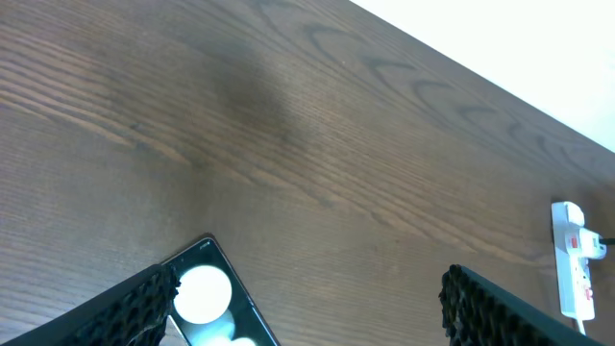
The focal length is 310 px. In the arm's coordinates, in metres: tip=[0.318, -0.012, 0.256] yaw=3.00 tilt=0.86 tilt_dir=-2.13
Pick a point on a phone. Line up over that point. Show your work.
Phone: at (240, 328)
Where the gripper would land: (202, 274)
Gap right in the image ≈ 0.045 m
Gap up in the image ≈ -0.053 m
Image right, in the arm's axes = (cos(yaw), sin(yaw)) = (cos(3.00), sin(3.00)) = (-0.990, 0.141)
Image up, in the arm's axes = (-sin(yaw), cos(yaw)) = (-0.141, -0.990)
Move = gap right × image right + gap up × image up = 0.045 × (-0.990, 0.141) + (-0.053) × (-0.141, -0.990) = (-0.037, 0.059) m
Target = tip + move = (0.318, -0.012) + (-0.037, 0.059) = (0.281, 0.047) m
Length of the move = √((-0.037)² + 0.059²) = 0.070 m
Lined up to begin with (within 0.02 m)? 0.070 ≥ 0.02, so no
